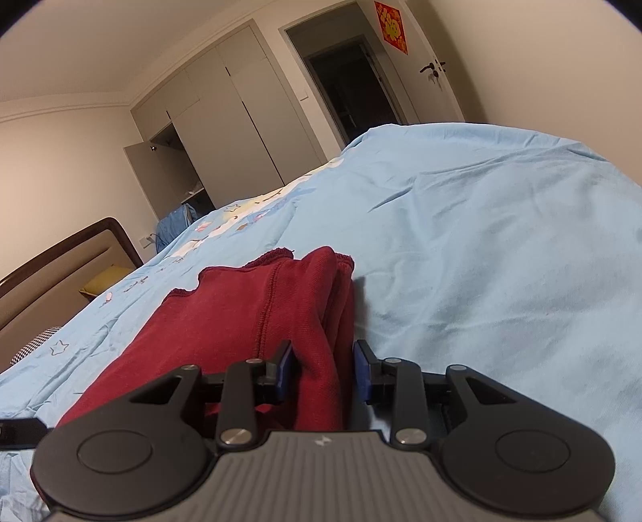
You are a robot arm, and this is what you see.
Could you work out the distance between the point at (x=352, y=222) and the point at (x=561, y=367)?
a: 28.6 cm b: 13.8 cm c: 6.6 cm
a: 28.6 cm
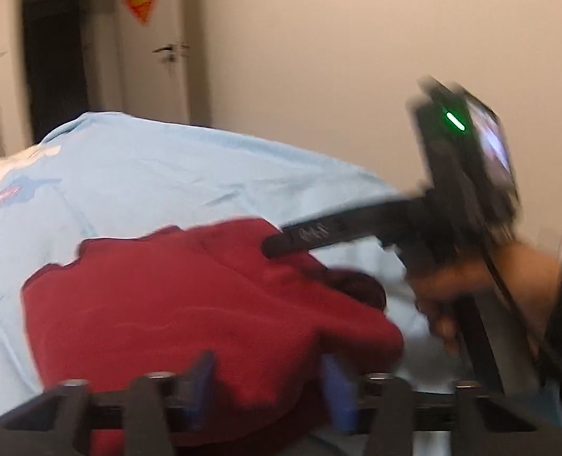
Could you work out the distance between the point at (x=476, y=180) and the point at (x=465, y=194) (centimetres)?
1.2 cm
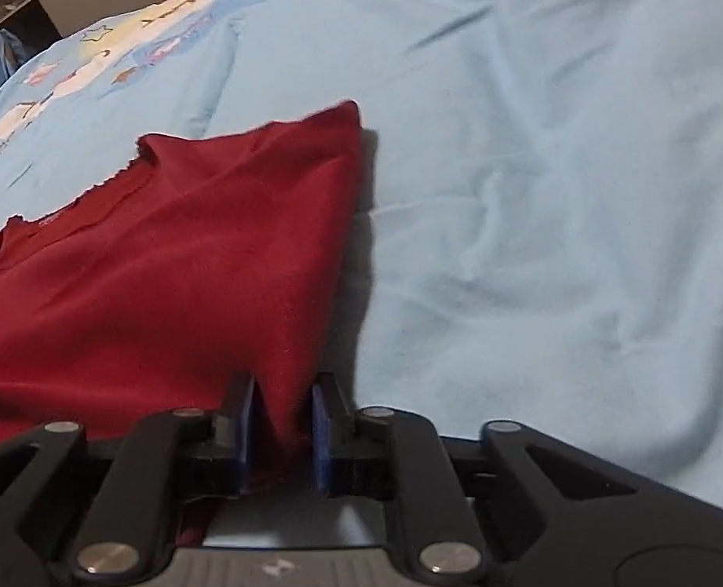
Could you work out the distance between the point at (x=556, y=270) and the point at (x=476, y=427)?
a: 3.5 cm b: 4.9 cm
b: 4.9 cm
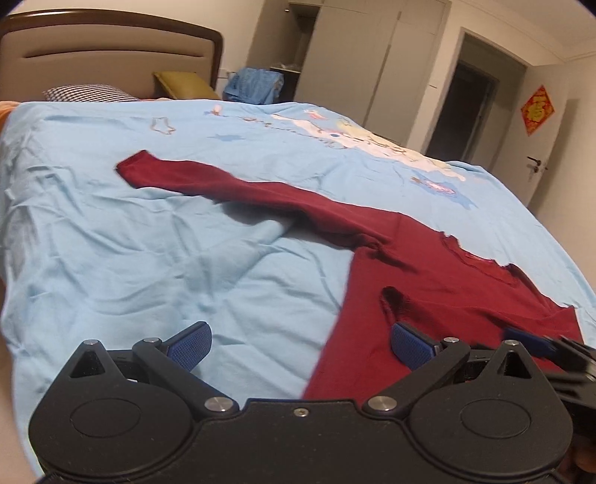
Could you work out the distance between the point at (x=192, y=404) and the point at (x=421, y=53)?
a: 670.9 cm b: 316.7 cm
b: 316.7 cm
